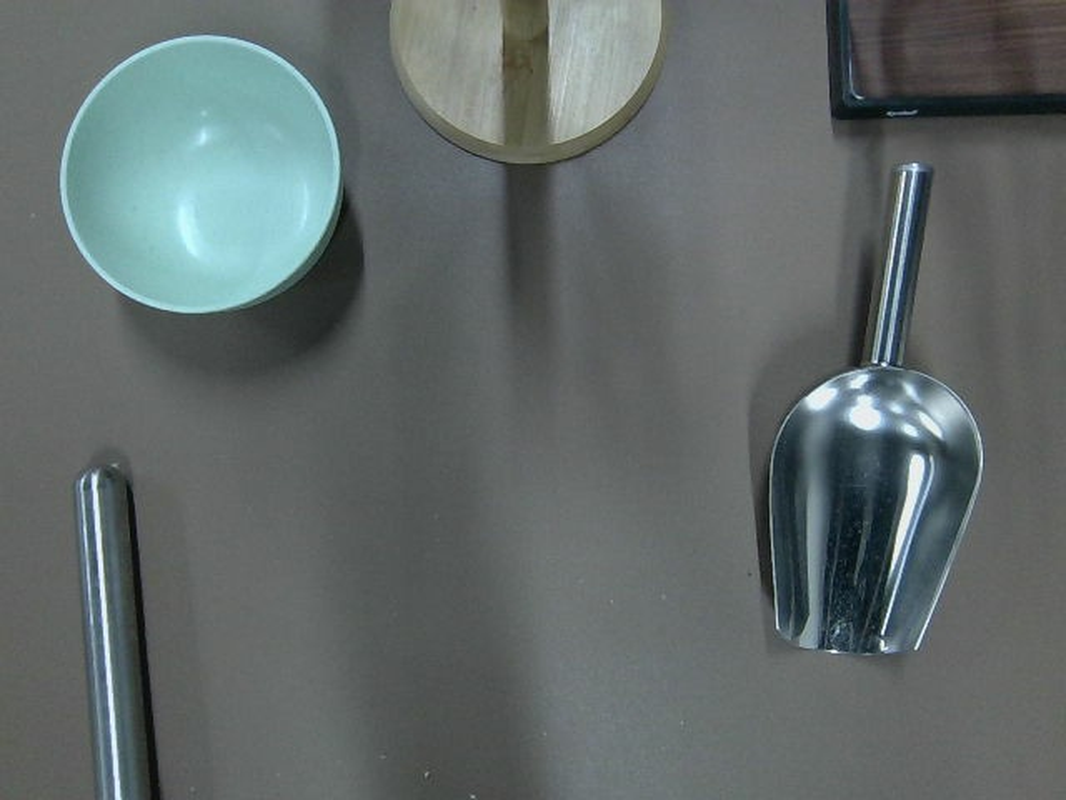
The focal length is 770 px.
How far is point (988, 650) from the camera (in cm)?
38.8
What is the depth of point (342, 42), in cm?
42.1
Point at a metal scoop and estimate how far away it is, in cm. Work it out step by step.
Location: (875, 465)
Opposite edges: (814, 389), (980, 445)
Size in the image = √((980 - 814)² + (445 - 389)²) = 175 px
Actual size ≈ 7.8 cm
Depth = focal length · actual size / size in the image = 770 · 7.8 / 175 = 34.3 cm
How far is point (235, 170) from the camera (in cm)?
41.1
